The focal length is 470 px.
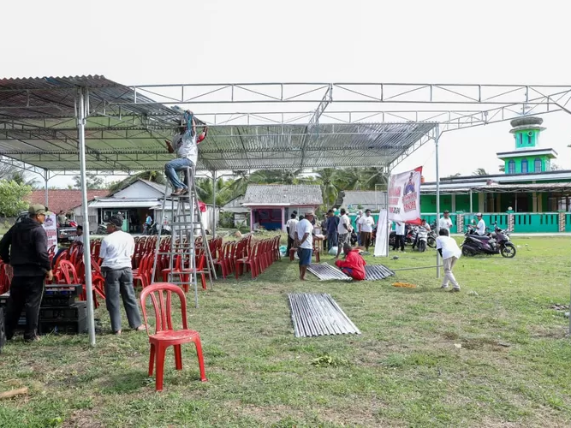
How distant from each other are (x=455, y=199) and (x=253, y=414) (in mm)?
28027

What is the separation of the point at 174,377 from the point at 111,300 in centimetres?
188

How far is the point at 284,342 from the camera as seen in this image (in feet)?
17.3

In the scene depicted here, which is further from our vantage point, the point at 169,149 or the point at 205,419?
the point at 169,149

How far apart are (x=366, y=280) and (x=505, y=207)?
22267 mm

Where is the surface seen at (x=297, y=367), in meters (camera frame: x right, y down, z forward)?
(0.11, 1.47, 4.44)

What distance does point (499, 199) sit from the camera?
28.8 meters

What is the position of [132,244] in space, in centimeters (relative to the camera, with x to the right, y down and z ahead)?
(-190, 38, 573)

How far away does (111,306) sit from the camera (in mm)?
5604

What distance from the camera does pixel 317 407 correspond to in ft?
11.7

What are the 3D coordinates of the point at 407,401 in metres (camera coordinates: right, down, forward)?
(0.96, 1.47, 3.68)

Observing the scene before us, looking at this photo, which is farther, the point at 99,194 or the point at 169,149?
the point at 99,194

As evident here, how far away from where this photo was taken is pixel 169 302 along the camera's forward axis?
4.16 metres

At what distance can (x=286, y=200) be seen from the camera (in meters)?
34.1

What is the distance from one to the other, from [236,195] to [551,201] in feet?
82.6

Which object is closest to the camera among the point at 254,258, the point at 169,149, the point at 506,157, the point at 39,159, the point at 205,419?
the point at 205,419

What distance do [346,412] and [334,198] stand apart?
122ft

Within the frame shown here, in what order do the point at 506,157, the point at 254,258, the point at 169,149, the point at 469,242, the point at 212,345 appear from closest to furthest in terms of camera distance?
the point at 212,345
the point at 169,149
the point at 254,258
the point at 469,242
the point at 506,157

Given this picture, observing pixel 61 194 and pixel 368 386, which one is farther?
pixel 61 194

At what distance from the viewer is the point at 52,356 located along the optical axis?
4.83 meters

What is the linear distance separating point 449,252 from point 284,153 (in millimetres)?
9540

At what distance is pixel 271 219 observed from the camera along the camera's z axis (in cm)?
3643

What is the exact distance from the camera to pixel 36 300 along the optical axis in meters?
5.29
